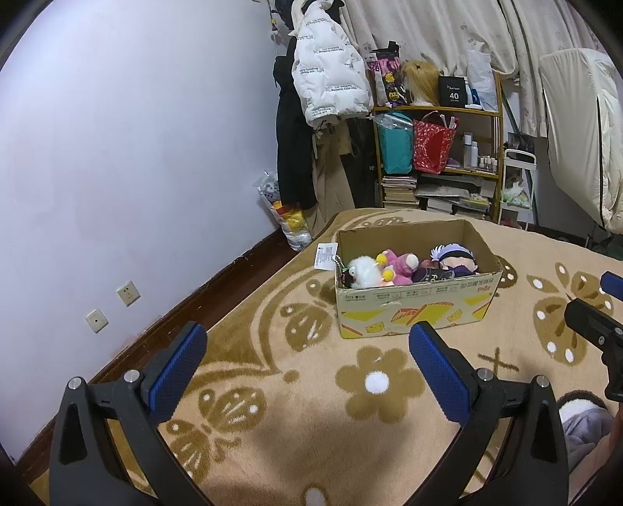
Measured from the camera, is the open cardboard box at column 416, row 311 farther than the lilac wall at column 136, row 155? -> no
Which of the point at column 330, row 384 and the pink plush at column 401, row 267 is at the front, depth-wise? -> the point at column 330, row 384
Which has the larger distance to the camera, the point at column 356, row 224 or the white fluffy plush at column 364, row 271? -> the point at column 356, row 224
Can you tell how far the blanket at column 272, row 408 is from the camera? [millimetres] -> 260 mm
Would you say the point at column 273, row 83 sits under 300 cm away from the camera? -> yes
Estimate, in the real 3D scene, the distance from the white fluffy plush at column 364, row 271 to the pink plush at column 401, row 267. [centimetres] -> 6.7 cm
